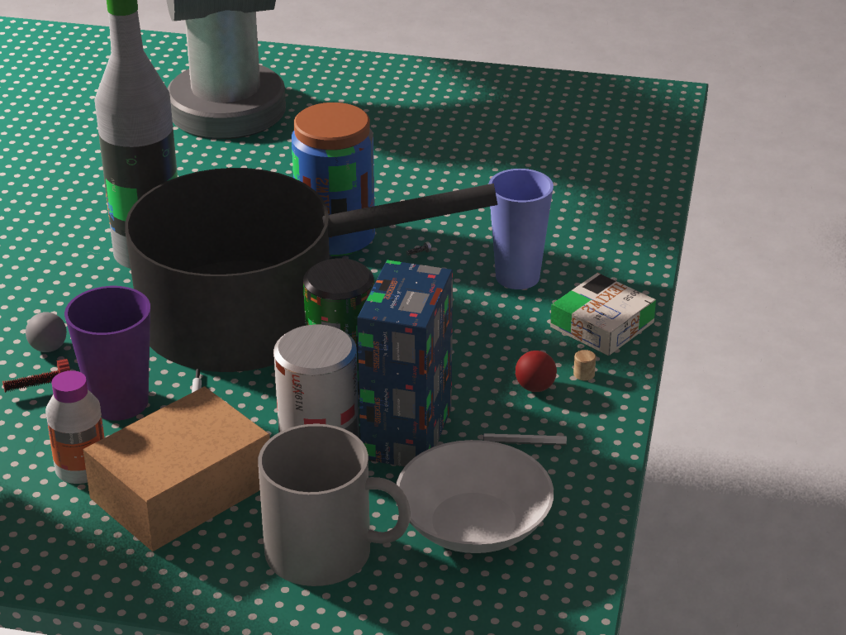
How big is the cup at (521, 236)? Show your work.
Physical span ≈ 12.4 cm
Edges: (521, 169), (521, 288)
Apparent span = 288 - 169 = 119 px
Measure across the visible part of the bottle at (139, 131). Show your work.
Physical span ≈ 7.5 cm
Edges: (99, 136), (173, 128)
Apparent span = √((173 - 99)² + (136 - 128)²) = 74 px
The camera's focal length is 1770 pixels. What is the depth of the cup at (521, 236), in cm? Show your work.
Depth = focal length × physical span / apparent span = 1770 × 12.4 / 119 = 184.4 cm
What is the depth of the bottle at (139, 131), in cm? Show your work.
Depth = focal length × physical span / apparent span = 1770 × 7.5 / 74 = 179.4 cm
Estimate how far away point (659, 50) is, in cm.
404.6
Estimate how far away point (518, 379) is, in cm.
169.4
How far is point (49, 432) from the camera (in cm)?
157.9
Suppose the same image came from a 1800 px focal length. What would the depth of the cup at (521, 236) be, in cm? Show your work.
Depth = focal length × physical span / apparent span = 1800 × 12.4 / 119 = 187.6 cm
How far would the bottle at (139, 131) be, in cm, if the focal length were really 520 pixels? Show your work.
Depth = focal length × physical span / apparent span = 520 × 7.5 / 74 = 52.7 cm
